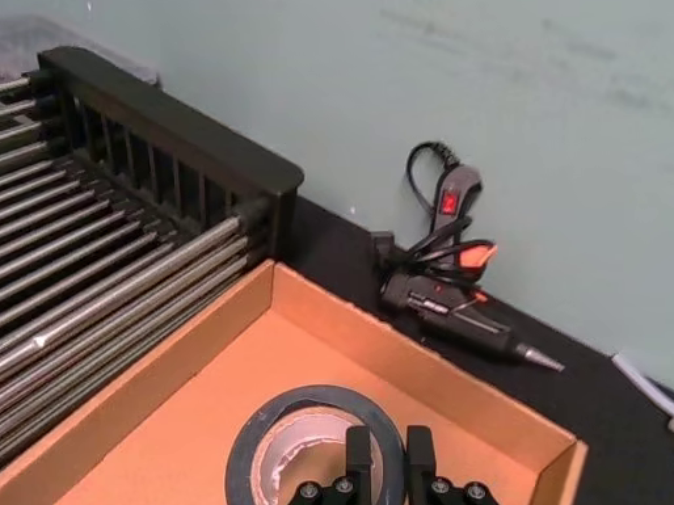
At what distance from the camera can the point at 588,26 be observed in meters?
0.259

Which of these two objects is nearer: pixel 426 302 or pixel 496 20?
pixel 496 20

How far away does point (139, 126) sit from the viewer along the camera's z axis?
33.5 cm

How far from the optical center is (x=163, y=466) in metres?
0.250

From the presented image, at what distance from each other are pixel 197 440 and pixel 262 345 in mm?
70

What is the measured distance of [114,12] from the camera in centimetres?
46.6

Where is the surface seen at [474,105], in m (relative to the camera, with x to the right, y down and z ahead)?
(0.084, -0.089, 0.315)

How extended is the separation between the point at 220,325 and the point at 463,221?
0.518ft

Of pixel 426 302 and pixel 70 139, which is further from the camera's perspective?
pixel 70 139

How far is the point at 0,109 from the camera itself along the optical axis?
1.172 ft

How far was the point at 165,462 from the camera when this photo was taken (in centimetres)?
25.1

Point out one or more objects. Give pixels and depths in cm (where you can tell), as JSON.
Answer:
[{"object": "silver tape", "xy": [291, 451]}, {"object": "cardboard floor", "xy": [146, 461], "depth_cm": 25.1}]

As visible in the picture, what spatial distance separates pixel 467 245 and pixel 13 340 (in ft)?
0.855

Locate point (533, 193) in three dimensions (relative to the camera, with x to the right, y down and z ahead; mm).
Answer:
(123, -37, 319)

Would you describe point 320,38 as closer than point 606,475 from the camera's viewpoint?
No

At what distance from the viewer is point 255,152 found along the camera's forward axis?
312 mm

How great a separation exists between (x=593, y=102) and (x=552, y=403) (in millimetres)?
179

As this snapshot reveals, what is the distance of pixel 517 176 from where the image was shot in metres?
0.319
